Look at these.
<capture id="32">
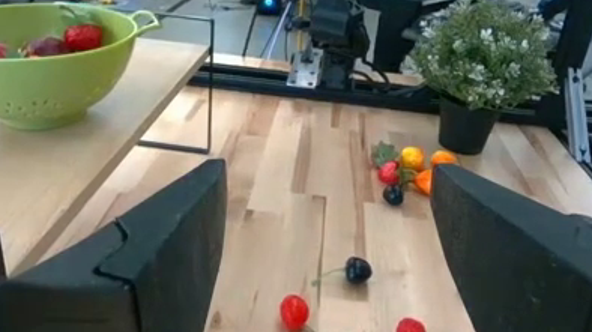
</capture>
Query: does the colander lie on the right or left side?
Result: left
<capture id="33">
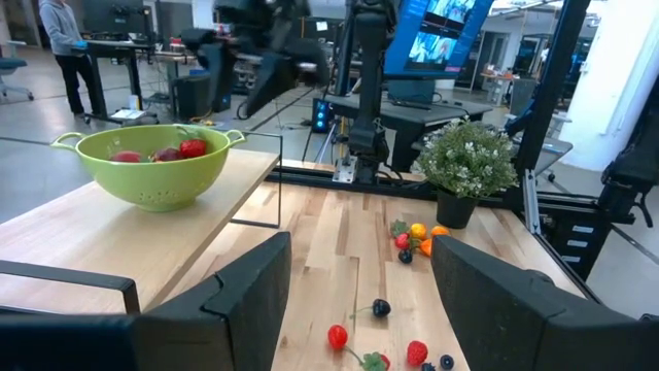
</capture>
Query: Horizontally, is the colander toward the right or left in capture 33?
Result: left
